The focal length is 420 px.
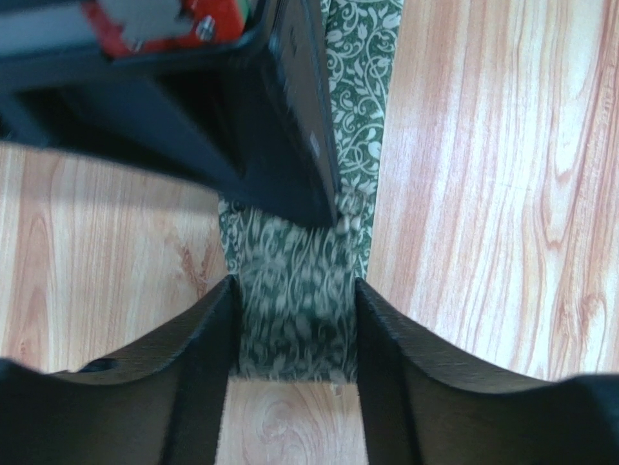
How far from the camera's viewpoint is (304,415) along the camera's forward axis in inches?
6.16

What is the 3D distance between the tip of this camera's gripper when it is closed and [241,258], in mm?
25

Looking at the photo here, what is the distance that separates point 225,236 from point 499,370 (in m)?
0.099

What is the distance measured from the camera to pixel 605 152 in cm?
15.3

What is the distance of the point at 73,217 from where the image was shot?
154 mm

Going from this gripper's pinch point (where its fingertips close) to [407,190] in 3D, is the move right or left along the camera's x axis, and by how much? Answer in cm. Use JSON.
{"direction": "right", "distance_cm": 4.1}

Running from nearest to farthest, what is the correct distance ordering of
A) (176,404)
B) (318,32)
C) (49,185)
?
(176,404)
(318,32)
(49,185)

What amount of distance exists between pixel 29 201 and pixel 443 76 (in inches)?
6.30

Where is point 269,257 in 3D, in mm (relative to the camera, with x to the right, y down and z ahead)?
(-13, 8, 131)

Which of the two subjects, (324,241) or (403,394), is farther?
(324,241)

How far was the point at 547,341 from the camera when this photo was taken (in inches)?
6.11

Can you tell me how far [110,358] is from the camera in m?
0.078

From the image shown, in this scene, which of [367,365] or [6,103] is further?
[367,365]

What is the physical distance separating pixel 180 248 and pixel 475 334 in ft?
0.373

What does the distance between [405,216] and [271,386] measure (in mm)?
80

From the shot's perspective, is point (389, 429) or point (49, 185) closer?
point (389, 429)

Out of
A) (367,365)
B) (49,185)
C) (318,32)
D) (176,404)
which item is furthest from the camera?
(49,185)

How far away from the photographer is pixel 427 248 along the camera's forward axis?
0.505 ft

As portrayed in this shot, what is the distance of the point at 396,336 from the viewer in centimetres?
9.4

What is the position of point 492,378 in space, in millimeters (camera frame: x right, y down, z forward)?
(30, 24, 68)

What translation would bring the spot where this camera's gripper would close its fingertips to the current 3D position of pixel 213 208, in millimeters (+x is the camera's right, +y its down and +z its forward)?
(-30, -29, 5)

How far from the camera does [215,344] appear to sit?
107mm

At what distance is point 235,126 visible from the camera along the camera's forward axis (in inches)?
3.70

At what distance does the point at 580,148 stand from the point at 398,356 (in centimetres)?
11.9

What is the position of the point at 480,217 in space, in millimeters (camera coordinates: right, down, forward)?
(62, -5, 154)

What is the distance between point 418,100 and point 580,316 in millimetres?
98

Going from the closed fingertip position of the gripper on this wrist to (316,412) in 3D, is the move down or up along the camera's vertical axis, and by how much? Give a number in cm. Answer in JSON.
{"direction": "down", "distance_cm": 4.7}
